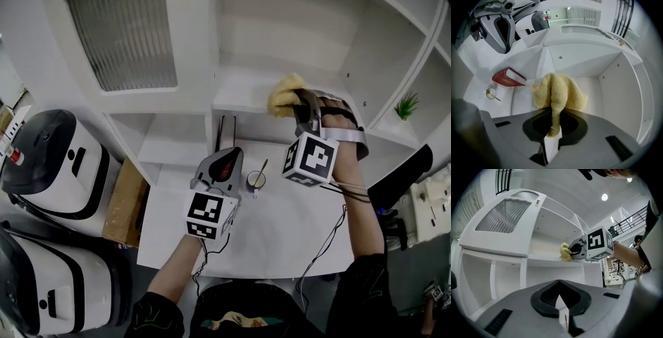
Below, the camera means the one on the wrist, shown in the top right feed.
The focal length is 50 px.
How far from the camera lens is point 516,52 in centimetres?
25.3

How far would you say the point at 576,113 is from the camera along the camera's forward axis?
0.234ft

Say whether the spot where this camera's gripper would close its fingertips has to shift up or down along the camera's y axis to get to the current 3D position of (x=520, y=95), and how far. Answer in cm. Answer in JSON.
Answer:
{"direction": "down", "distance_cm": 6.0}

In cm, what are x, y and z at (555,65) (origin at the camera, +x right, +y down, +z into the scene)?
(-0.7, -8.5, 22.8)

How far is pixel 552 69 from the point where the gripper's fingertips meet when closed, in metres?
0.14

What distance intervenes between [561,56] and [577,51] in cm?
5.9

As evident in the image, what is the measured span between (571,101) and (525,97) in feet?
1.37

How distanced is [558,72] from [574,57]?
0.13m

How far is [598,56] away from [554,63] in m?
0.20

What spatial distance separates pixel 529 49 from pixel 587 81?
1.230ft

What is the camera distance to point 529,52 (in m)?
0.15

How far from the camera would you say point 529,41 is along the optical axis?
0.31 metres

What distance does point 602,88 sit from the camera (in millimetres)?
261

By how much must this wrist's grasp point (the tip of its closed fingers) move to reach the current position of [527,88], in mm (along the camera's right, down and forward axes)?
(-250, -2, 295)

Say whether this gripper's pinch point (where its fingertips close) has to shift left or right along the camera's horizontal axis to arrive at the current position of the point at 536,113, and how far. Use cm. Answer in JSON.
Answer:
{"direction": "left", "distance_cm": 2.5}

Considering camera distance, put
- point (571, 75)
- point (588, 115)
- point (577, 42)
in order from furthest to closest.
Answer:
point (571, 75)
point (577, 42)
point (588, 115)

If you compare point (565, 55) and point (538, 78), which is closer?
point (538, 78)

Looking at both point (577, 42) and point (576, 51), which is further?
point (576, 51)

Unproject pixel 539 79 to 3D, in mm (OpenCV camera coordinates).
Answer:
(-40, -8, 113)

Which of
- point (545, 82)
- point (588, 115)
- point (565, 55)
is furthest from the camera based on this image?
point (565, 55)

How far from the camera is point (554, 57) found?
0.18 meters

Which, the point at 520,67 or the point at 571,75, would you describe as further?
the point at 571,75

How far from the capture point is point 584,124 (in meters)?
0.04

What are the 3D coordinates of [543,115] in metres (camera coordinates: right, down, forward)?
(-0.021, 0.047, 0.064)

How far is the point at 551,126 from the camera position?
0.08 meters

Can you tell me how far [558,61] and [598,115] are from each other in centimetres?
39.3

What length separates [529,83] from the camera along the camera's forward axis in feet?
1.35
